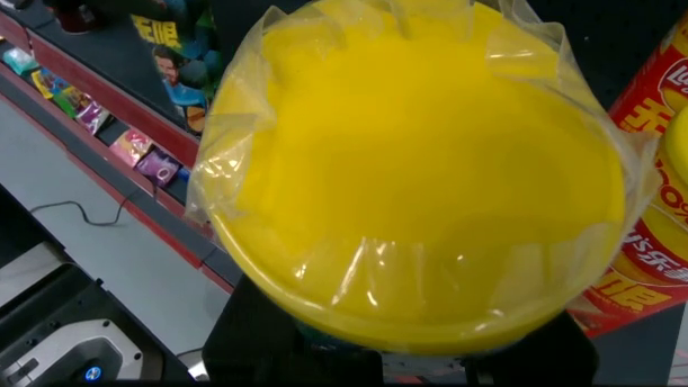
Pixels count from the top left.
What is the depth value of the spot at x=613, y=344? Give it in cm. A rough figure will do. Around 29 centimetres.
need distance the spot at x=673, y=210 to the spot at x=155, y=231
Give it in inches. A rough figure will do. 56 inches
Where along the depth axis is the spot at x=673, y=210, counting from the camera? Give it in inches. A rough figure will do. Roughly 6 inches from the viewpoint.
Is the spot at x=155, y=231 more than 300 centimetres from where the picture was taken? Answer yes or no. No.
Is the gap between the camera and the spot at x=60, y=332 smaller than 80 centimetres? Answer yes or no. Yes.
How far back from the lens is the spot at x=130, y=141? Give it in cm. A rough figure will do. Looks like 97 centimetres.
